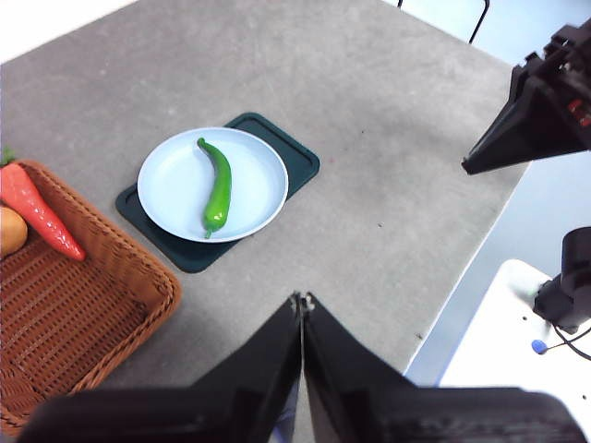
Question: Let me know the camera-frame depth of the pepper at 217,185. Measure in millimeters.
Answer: It's 582 mm away.

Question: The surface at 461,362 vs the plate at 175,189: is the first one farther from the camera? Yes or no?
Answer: no

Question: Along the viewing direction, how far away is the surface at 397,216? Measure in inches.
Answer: The surface at 397,216 sits about 24.1 in away.

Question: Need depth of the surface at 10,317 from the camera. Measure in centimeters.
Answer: 45.8 cm or so.

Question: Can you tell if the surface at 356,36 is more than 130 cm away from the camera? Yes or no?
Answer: no

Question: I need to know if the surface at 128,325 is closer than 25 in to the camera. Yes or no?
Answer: yes

